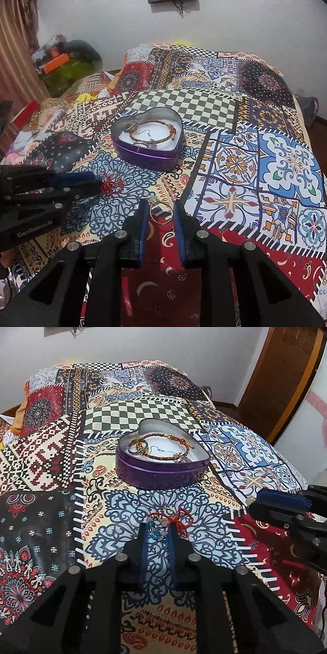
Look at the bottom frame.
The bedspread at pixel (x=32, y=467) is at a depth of 0.15 metres.
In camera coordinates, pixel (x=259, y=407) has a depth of 1.46 metres.
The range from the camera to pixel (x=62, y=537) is 0.11 metres.
